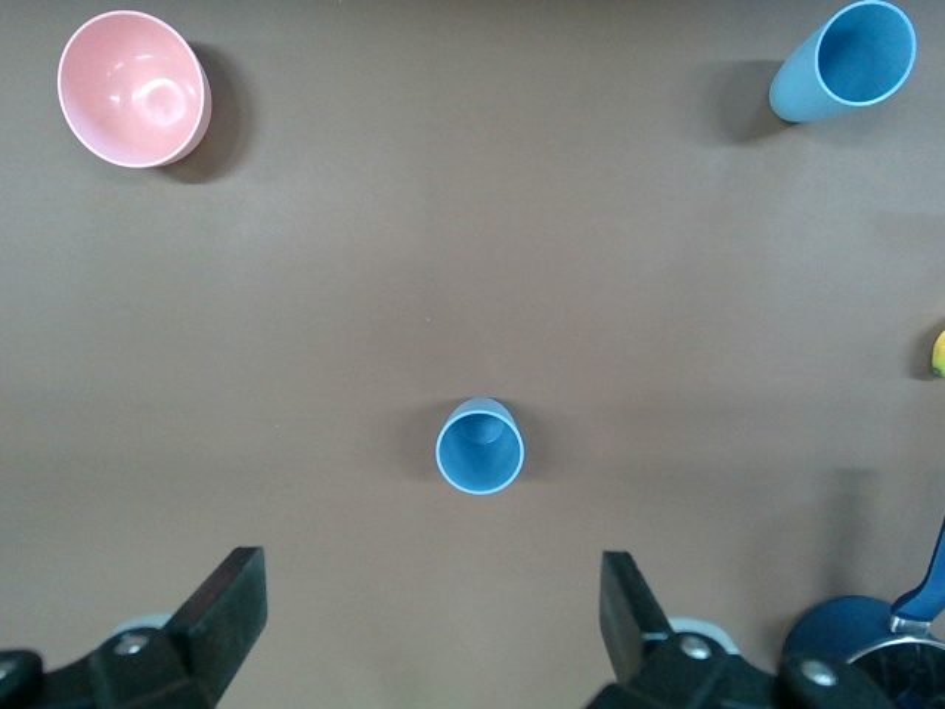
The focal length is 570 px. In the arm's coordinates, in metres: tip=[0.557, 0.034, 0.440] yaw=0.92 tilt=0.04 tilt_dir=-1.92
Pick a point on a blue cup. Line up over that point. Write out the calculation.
Blue cup: at (480, 446)
Spot straight below the gripper: (478, 359)
Offset right in the image: about 0.001 m
Offset up in the image: about -0.089 m
Image right, in the arm's axes = (cos(yaw), sin(yaw)) = (cos(0.92), sin(0.92)) = (0.606, 0.796)
Image up, in the arm's axes = (-sin(yaw), cos(yaw)) = (-0.796, 0.606)
Move = offset right * image right + offset up * image up = 0.001 * (0.606, 0.796) + (-0.089) * (-0.796, 0.606) = (0.071, -0.053) m
New position = tip + move = (0.557, 0.034) + (0.071, -0.053) = (0.628, -0.019) m
Length of the move = sqrt(0.071^2 + (-0.053)^2) = 0.089 m
Lined up to begin with (within 0.02 m)? 0.089 >= 0.02, so no
